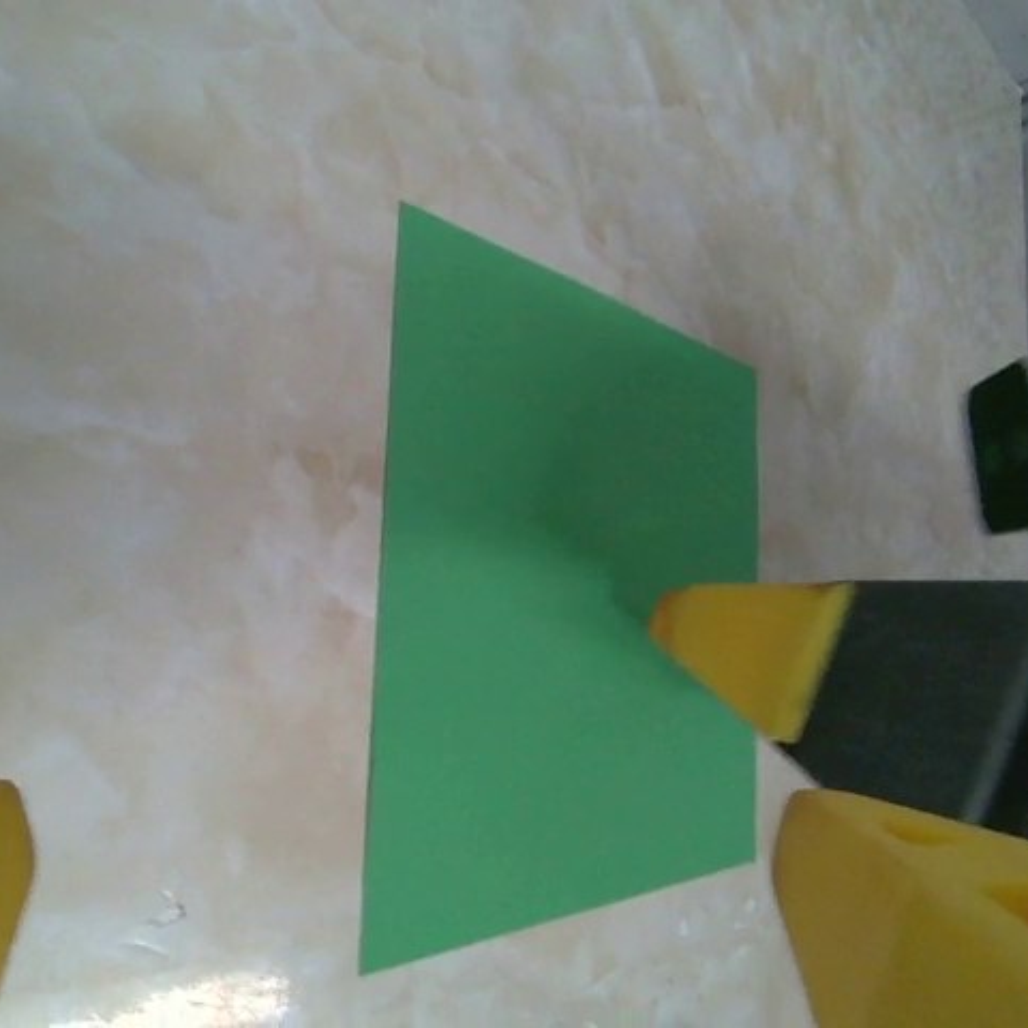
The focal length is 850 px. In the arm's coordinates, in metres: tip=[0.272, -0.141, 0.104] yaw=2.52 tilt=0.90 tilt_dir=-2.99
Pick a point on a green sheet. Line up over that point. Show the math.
Green sheet: pixel (560, 776)
Spot straight below the gripper: (78, 740)
Offset right in the picture ≈ 0.146 m
Offset up in the picture ≈ -0.022 m
Picture right, in the arm's axes = (cos(yaw), sin(yaw)) = (cos(2.52), sin(2.52)) = (-0.813, 0.582)
Picture up, in the arm's axes = (-sin(yaw), cos(yaw)) = (-0.582, -0.813)
Move = offset right × picture right + offset up × picture up = 0.146 × (-0.813, 0.582) + (-0.022) × (-0.582, -0.813) = (-0.106, 0.103) m
New position = tip + move = (0.272, -0.141) + (-0.106, 0.103) = (0.166, -0.038) m
Distance to move = √((-0.106)² + 0.103²) = 0.148 m
Lined up before the move (within 0.02 m)? 0.148 ≥ 0.02, so no
